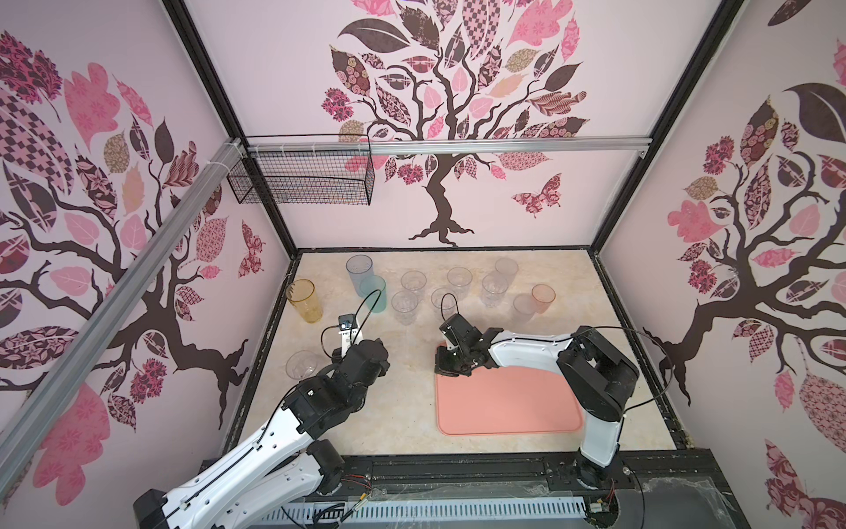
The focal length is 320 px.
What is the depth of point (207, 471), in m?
0.43
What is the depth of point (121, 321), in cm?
54.2
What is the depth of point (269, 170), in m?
0.95
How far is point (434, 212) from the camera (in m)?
1.16
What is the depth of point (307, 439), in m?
0.49
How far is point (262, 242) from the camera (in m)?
1.06
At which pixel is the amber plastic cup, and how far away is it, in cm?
(304, 298), 92.1 cm
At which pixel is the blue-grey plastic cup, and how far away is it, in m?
(359, 267), 1.043 m
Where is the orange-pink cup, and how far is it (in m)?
(543, 295), 1.006 m
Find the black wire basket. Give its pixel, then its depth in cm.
(346, 177), 81.6 cm
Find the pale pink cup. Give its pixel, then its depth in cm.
(524, 304), 98.8 cm
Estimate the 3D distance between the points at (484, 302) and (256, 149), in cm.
82.6
